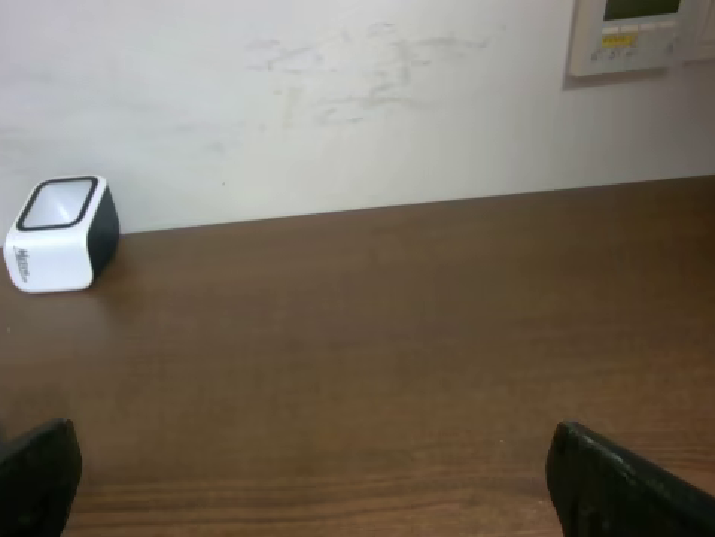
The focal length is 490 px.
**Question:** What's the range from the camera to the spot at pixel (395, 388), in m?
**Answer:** 0.351 m

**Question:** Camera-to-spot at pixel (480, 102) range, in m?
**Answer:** 0.593 m

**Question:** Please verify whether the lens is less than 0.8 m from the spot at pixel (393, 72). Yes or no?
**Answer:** yes

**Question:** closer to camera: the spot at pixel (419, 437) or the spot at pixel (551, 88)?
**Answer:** the spot at pixel (419, 437)

